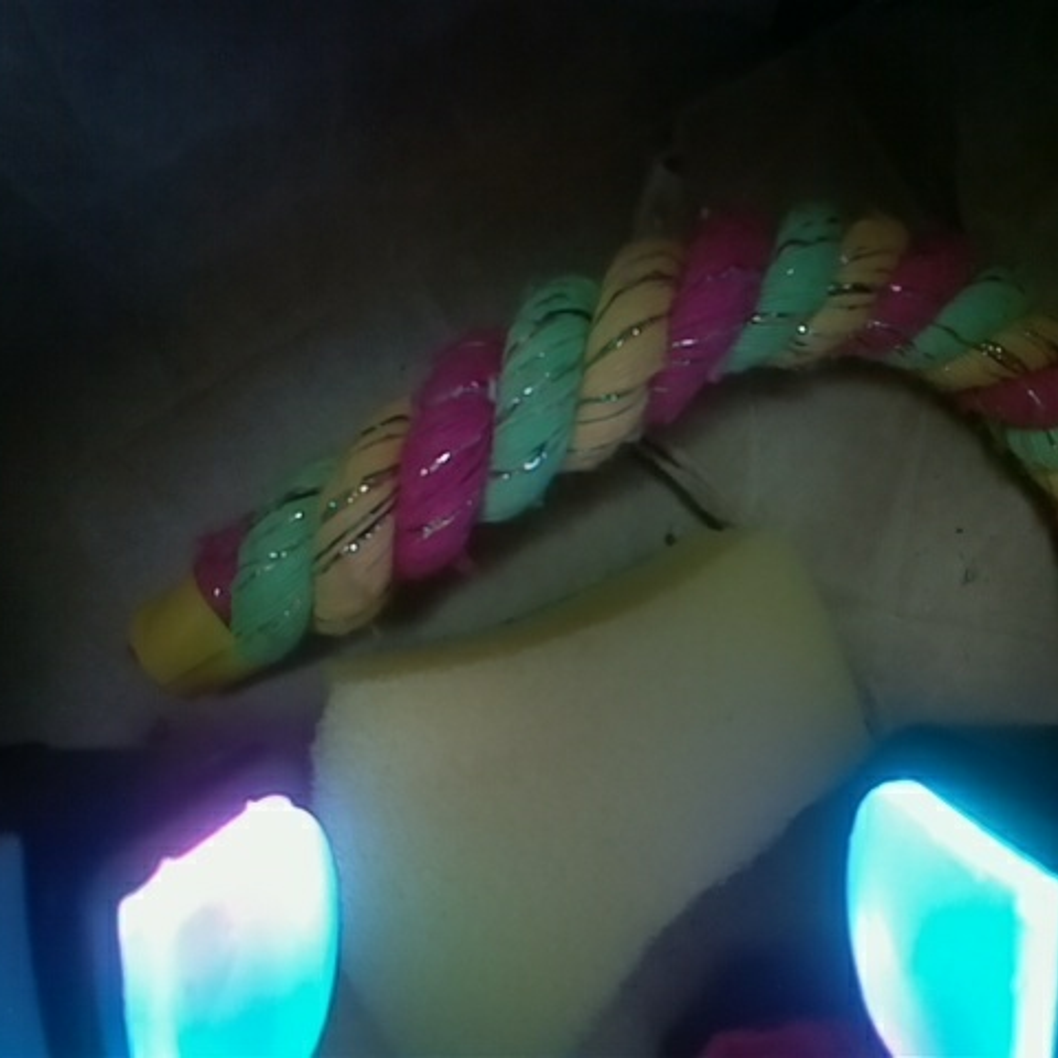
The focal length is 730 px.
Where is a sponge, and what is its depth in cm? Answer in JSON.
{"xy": [545, 781], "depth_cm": 8.3}
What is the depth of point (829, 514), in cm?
10.0
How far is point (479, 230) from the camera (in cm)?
8.7
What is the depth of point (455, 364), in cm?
6.8
